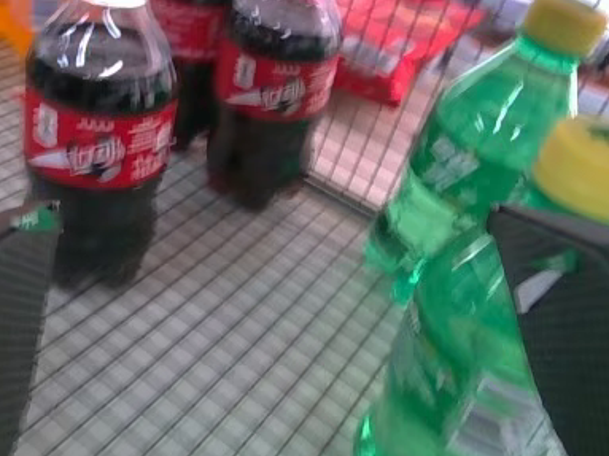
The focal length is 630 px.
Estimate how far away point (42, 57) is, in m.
0.239
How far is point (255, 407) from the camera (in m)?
0.265
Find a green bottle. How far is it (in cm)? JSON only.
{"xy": [485, 131], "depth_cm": 26.6}
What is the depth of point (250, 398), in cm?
26.9
